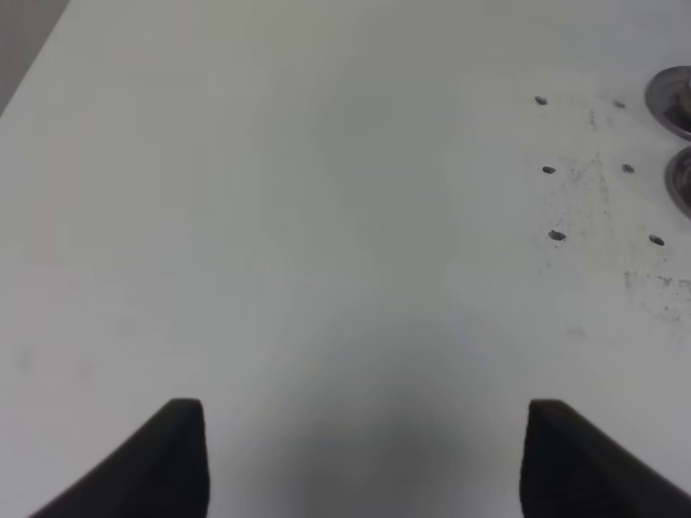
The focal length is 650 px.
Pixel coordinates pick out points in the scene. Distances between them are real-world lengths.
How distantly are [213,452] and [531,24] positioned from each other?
58.7 centimetres

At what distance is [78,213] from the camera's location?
44.1cm

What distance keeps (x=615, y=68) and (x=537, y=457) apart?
0.55 m

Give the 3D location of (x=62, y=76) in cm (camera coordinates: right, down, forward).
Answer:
(-22.9, -14.8, 52.2)

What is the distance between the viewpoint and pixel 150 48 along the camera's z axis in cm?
54.8

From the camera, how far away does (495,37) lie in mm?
586

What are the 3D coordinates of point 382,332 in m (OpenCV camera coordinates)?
(0.019, 0.043, 0.402)

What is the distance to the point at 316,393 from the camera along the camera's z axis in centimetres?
37.5

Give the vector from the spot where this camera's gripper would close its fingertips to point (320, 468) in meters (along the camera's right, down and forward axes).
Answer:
(-0.020, 0.079, 0.226)

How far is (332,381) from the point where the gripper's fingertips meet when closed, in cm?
26.0

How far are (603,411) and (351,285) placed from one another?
166 mm

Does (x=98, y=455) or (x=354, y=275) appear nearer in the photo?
(x=98, y=455)

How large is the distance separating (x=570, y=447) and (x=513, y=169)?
41.1 cm

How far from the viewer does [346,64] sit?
551mm

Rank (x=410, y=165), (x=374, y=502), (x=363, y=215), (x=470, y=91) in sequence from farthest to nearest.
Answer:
1. (x=470, y=91)
2. (x=410, y=165)
3. (x=363, y=215)
4. (x=374, y=502)

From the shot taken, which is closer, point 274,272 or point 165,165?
point 274,272

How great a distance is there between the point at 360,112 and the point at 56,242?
241mm

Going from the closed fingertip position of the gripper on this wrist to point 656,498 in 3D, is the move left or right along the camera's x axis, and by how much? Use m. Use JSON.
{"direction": "right", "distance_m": 0.037}

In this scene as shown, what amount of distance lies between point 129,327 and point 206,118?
0.613ft

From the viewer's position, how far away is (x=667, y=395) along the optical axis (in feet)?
1.27

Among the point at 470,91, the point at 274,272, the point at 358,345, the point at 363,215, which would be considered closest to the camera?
the point at 358,345

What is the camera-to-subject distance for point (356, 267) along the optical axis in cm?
42.9

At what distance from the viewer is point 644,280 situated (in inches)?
17.25

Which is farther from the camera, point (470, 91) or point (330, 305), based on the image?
point (470, 91)

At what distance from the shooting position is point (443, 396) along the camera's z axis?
1.245 feet

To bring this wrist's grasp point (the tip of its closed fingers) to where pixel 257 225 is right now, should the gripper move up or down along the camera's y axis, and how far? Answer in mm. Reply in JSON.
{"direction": "up", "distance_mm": 56}

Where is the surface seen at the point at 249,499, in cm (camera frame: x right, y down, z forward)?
(-5.2, 12.1, 33.8)
